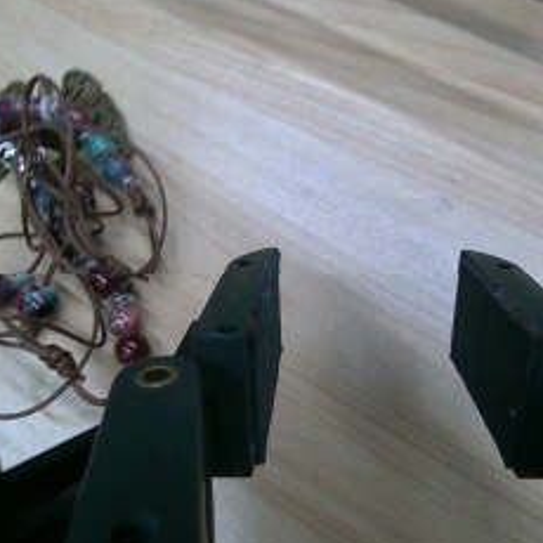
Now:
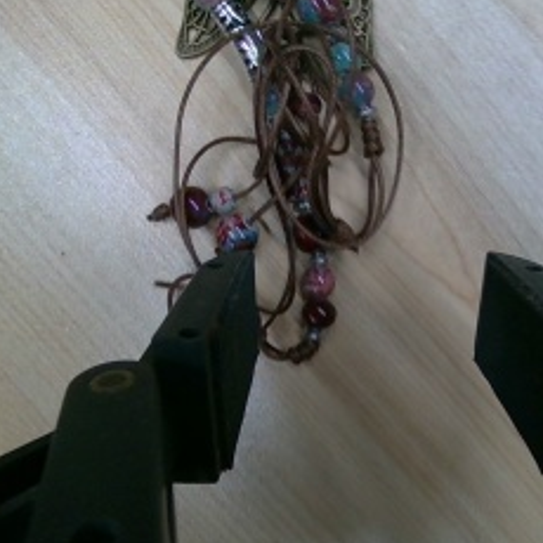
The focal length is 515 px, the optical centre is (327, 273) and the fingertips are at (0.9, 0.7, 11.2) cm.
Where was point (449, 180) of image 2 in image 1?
[219, 216]
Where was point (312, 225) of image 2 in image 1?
[99, 273]
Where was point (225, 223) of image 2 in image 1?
[21, 292]
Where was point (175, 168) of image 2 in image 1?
out of view
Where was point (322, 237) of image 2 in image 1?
[111, 280]
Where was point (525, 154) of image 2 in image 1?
[277, 179]
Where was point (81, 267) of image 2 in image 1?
out of view
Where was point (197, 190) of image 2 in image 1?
out of view
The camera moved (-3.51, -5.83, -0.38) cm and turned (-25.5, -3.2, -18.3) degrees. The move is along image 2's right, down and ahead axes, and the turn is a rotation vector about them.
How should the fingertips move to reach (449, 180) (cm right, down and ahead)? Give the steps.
Same point in image 1: (219, 216)
Lens distortion: small
With the camera's turn undone = (219, 216) rotated by (25.5, 3.2, 18.3) degrees = (300, -75)
Shift in y = -75 - 180 = -255 px
Pixels from centre = -75 - 273 = -348 px
Depth = (focal length * move down - pixels from centre * move ahead) / shift = (515 * (-5.83) - (-348) * (-0.38)) / (-255) = (-3002.45 - 132.24) / (-255) = -3134.69 / (-255) = 12.3 cm
Right of the camera = (x - centre x) * depth / focal length = (449 - 327) * 12.3 / 515 = 2.9 cm
Down from the camera = (y - centre y) * depth / focal length = (180 - 273) * 12.3 / 515 = -2.2 cm
Offset = (right, down, depth) - fingertips = (2.9, -2.2, 12.3) - (0.9, 0.7, 11.2) = (2.0, -2.9, 1.1) cm
If I closed now, would that point be between the fingertips? no
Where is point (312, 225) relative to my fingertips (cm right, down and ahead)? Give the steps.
Same point in image 1: (99, 273)
Lens distortion: small
With the camera's turn undone = (99, 273) rotated by (25.5, 3.2, 18.3) degrees = (156, -46)
Shift in y = -46 - 225 = -271 px
Pixels from centre = -46 - 273 = -319 px
Depth = (focal length * move down - pixels from centre * move ahead) / shift = (515 * (-5.83) - (-319) * (-0.38)) / (-271) = (-3002.45 - 121.22) / (-271) = -3123.67 / (-271) = 11.5 cm
Right of the camera = (x - centre x) * depth / focal length = (312 - 327) * 11.5 / 515 = -0.3 cm
Down from the camera = (y - centre y) * depth / focal length = (225 - 273) * 11.5 / 515 = -1.1 cm
Offset = (right, down, depth) - fingertips = (-0.3, -1.1, 11.5) - (0.9, 0.7, 11.2) = (-1.2, -1.8, 0.3) cm
If I closed now, would that point be between the fingertips? maybe
